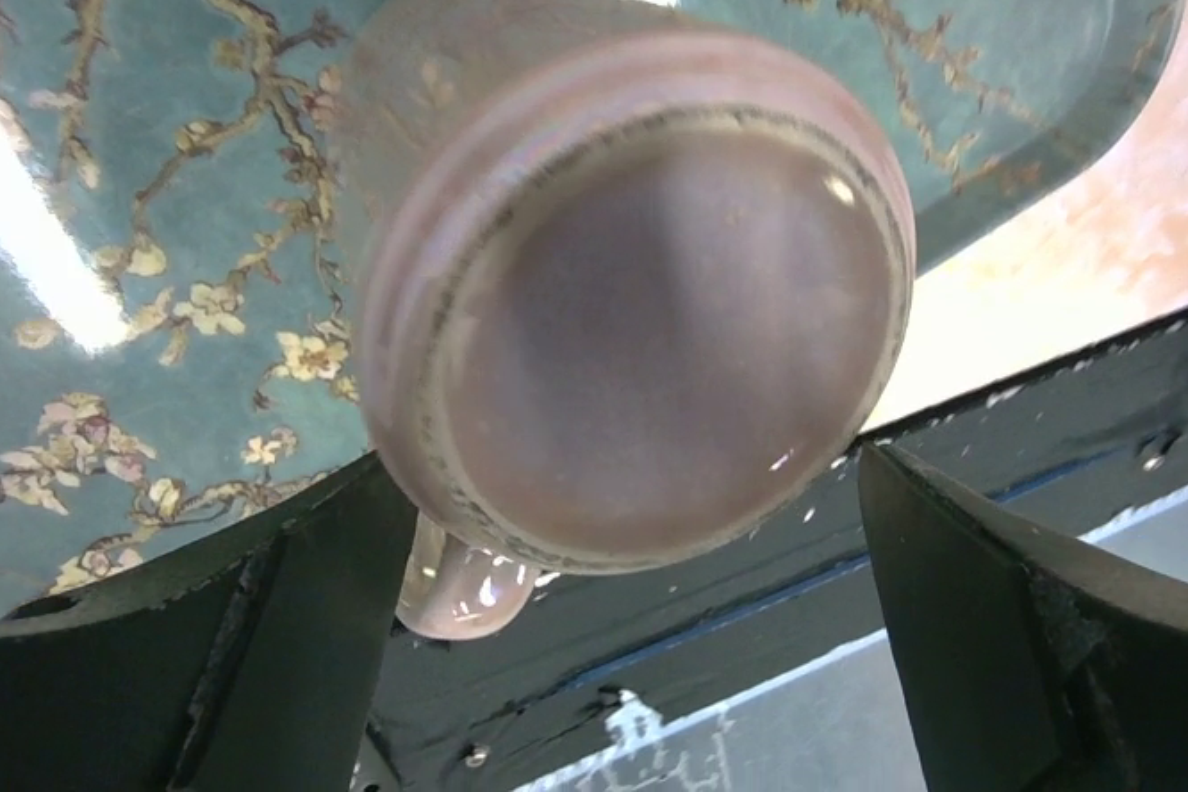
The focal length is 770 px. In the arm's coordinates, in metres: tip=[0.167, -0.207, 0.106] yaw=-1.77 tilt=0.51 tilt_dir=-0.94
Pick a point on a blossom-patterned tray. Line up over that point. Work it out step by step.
Blossom-patterned tray: pixel (111, 391)
Going straight down, the gripper lands at: (526, 292)
Gap right in the image ≈ -0.109 m
Gap up in the image ≈ -0.011 m
Image right, in the arm's axes = (cos(yaw), sin(yaw)) = (cos(-1.77), sin(-1.77)) = (-0.198, -0.980)
Image up, in the arm's axes = (-sin(yaw), cos(yaw)) = (0.980, -0.198)
Move = gap right · image right + gap up · image up = -0.109 · (-0.198, -0.980) + (-0.011) · (0.980, -0.198) = (0.011, 0.109) m
Goal = tip + move = (0.167, -0.207) + (0.011, 0.109) = (0.178, -0.098) m
Length of the move = √(0.011² + 0.109²) = 0.110 m
Already lined up (within 0.02 m)? 0.110 ≥ 0.02, so no
